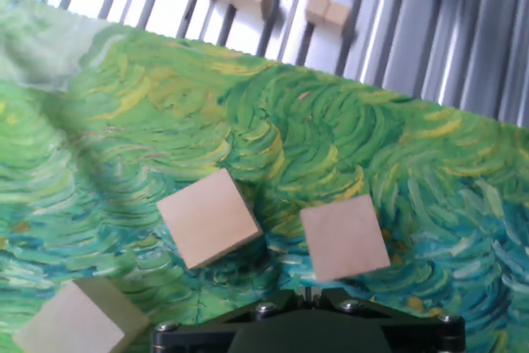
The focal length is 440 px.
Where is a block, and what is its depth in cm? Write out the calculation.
Location: (340, 224)
Endpoints: (336, 203), (354, 274)
Size in the image = sqrt((354 - 336)^2 + (274 - 203)^2) = 73 px
Physical size: about 5.7 cm
Distance = focal length * physical size / size in the image = 440 * 5.7 / 73 = 34.4 cm
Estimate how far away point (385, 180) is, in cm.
41.6
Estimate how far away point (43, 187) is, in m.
0.40
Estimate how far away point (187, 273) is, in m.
0.39
